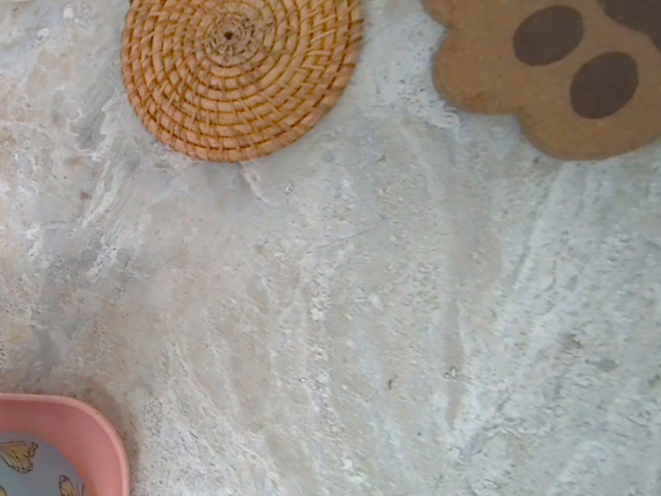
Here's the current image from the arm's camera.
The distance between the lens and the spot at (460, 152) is 28.1 centimetres.
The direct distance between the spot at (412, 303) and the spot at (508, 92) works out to 8.4 centimetres.
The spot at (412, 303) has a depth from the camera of 27.2 centimetres.
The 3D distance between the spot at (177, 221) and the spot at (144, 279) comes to 3.0 centimetres.
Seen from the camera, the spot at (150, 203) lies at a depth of 27.2 centimetres.
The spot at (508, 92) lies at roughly 27.7 centimetres from the camera.
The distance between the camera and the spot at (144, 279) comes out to 26.7 centimetres.
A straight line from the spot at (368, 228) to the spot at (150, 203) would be 9.6 centimetres long.
